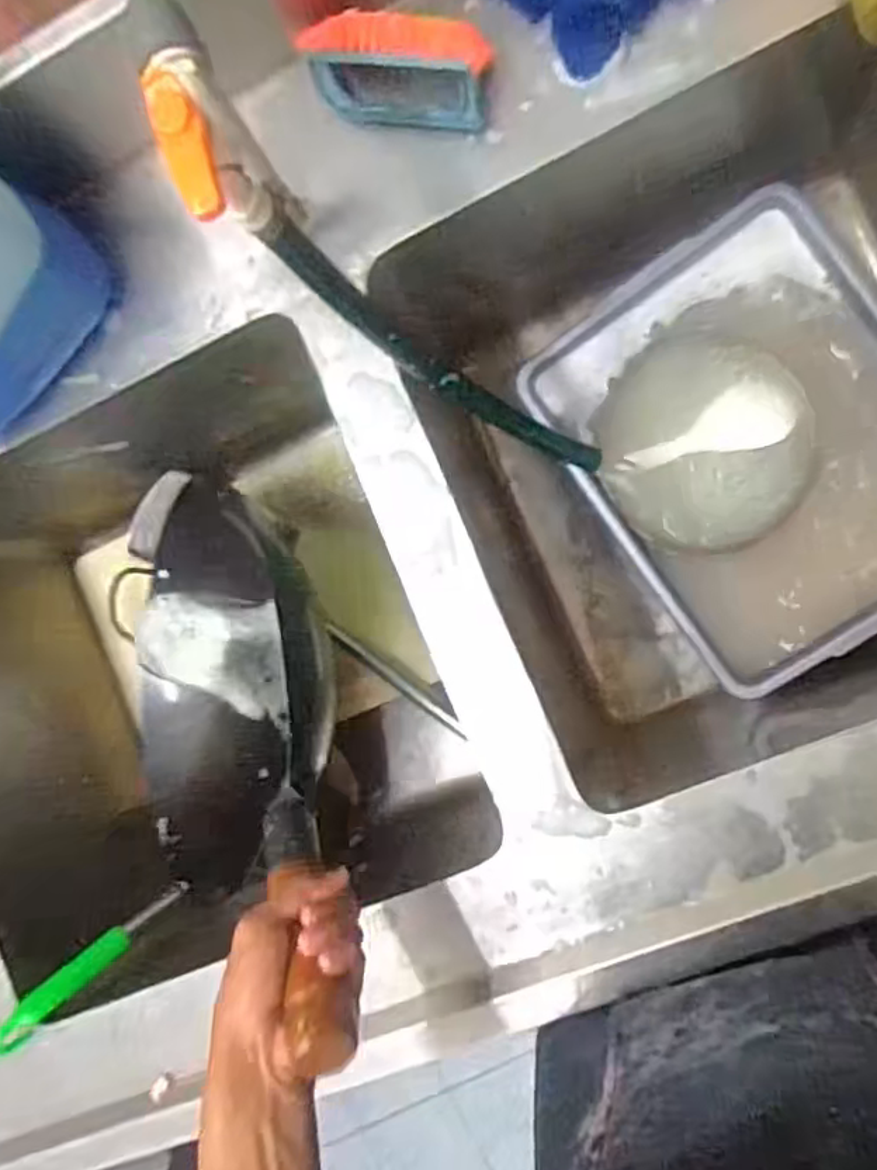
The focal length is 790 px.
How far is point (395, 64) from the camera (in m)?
0.536
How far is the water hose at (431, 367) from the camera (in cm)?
55.6
